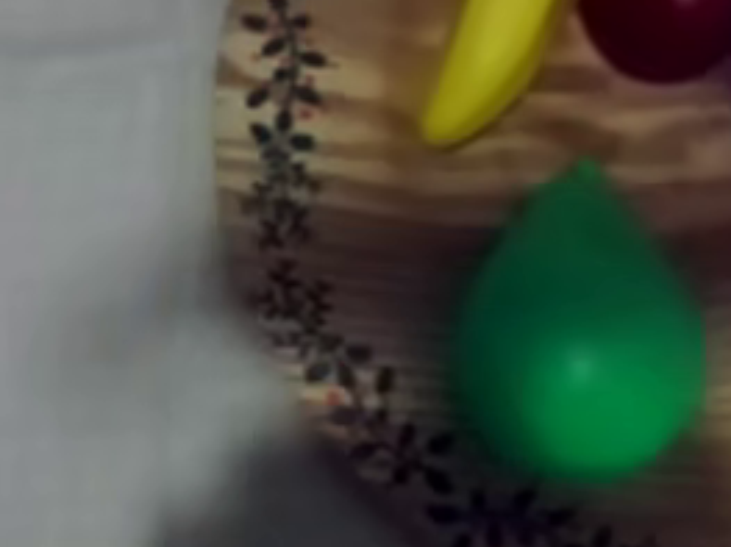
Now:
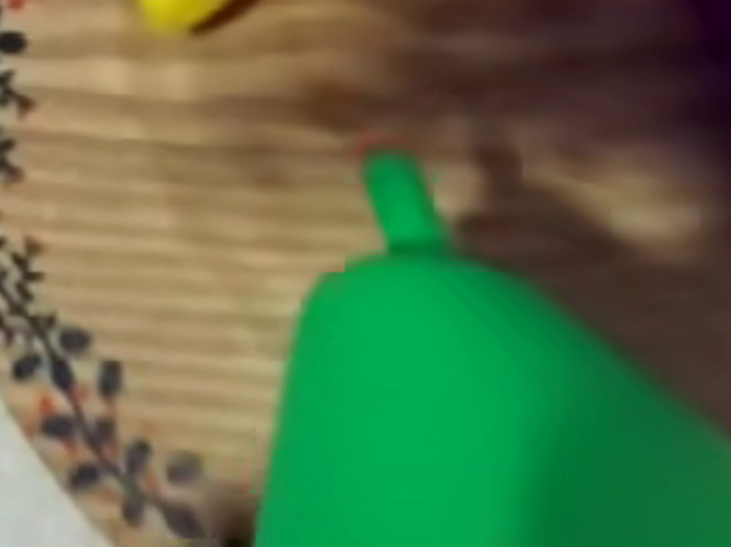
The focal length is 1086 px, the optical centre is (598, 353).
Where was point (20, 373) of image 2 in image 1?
[312, 377]
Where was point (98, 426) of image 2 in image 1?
[376, 415]
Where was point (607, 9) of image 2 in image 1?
[703, 155]
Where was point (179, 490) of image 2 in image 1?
[429, 456]
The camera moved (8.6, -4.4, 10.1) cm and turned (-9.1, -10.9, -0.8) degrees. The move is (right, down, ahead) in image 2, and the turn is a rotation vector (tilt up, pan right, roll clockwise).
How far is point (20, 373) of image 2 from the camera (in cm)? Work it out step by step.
Same point in image 1: (312, 377)
Lens distortion: too large to triangulate
Depth by eye ≈ 18.3 cm
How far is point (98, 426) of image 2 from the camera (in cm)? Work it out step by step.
Same point in image 1: (376, 415)
Lens distortion: too large to triangulate
Depth by eye ≈ 18.5 cm
